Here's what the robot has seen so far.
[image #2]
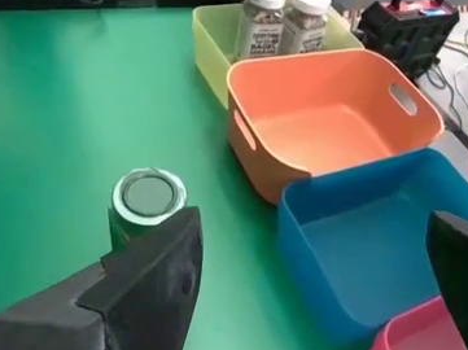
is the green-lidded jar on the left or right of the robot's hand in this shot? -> left
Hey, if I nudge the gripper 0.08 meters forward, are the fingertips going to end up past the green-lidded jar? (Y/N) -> N
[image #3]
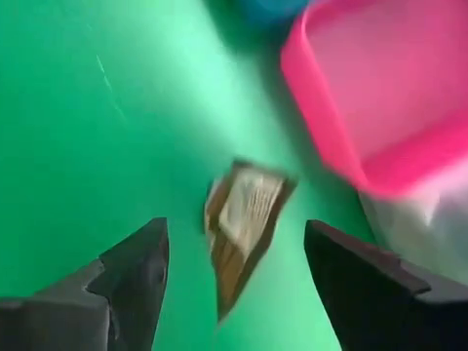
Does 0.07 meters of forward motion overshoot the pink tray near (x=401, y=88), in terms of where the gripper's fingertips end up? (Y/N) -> N
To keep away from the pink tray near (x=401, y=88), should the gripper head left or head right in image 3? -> left
